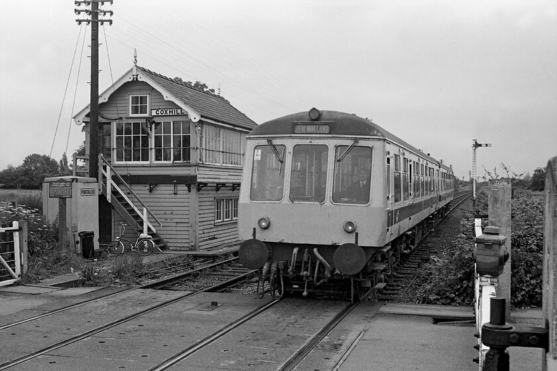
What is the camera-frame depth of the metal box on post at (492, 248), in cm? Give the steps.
Edge pixels: (492, 226), (492, 276)
Real size parallel to the image plane ≈ 34.8 cm
Size in pixels = 276 - 226 = 50 px
Focal length ≈ 620 px
Depth = focal length · real size / size in pixels = 620 · 34.8 / 50 = 431.5 cm
